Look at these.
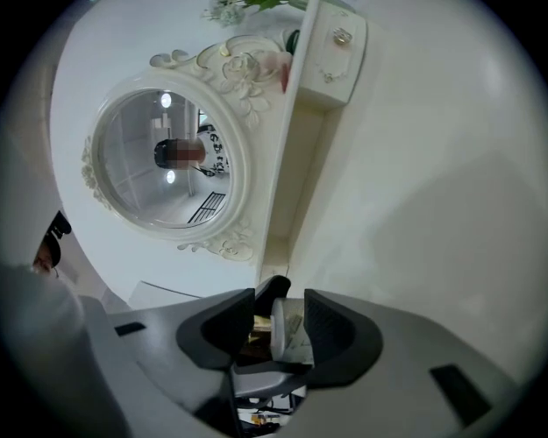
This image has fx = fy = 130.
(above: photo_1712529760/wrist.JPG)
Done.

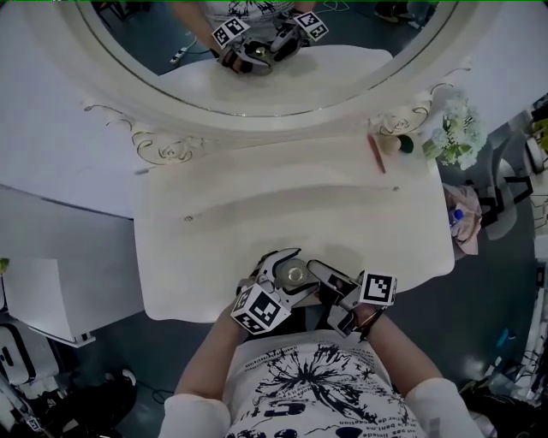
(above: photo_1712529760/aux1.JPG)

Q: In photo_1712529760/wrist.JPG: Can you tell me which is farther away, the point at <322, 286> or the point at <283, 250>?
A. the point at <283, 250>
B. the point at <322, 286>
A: A. the point at <283, 250>
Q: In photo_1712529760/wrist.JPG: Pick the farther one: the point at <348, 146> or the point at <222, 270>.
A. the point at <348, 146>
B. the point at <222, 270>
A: B. the point at <222, 270>
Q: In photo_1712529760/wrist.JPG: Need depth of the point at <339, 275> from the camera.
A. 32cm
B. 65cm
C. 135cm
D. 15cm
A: D. 15cm
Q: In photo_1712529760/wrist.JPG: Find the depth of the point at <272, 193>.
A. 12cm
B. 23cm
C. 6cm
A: B. 23cm
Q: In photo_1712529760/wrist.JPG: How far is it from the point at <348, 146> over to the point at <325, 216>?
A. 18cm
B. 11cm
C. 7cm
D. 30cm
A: B. 11cm
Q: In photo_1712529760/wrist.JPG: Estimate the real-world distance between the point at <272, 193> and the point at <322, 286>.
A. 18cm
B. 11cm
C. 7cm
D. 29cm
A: A. 18cm
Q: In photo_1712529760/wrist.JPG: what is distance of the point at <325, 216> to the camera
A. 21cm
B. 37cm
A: A. 21cm
